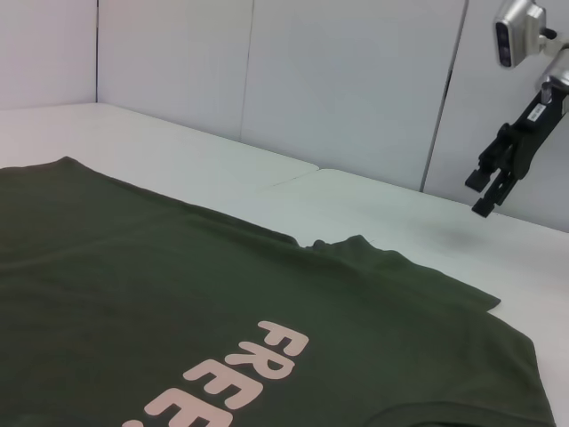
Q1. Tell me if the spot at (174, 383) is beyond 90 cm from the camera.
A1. No.

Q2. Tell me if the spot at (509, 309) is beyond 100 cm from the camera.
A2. No.

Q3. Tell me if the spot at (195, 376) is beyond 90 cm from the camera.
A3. No.

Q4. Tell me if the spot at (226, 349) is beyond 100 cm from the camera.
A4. No.

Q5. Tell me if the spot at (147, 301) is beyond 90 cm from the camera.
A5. No.

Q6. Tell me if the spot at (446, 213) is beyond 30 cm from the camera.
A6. Yes.

